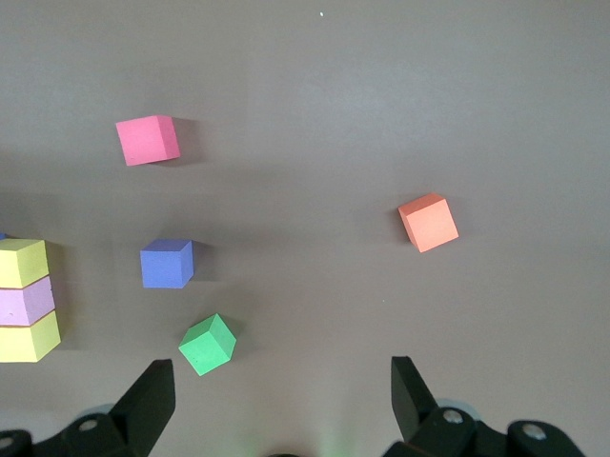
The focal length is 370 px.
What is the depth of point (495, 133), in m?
0.56
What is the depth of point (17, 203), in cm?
58.1
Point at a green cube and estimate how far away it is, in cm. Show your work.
Position in the image: (208, 343)
Opposite edges: (188, 359), (229, 330)
Size in pixels = √((229 - 188)² + (359 - 330)²) = 50 px
True size ≈ 7.8 cm
Distance = focal length · true size / size in pixels = 370 · 7.8 / 50 = 57.7 cm
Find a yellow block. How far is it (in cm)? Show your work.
Position in the image: (24, 266)
Opposite edges: (24, 239), (24, 287)
Size in pixels = 287 - 239 = 48 px
True size ≈ 7.5 cm
Distance = focal length · true size / size in pixels = 370 · 7.5 / 48 = 57.8 cm
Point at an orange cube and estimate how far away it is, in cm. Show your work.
Position in the image: (426, 214)
Opposite edges: (418, 198), (438, 245)
Size in pixels = √((438 - 418)² + (245 - 198)²) = 51 px
True size ≈ 7.8 cm
Distance = focal length · true size / size in pixels = 370 · 7.8 / 51 = 56.6 cm
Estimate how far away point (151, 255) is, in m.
0.54
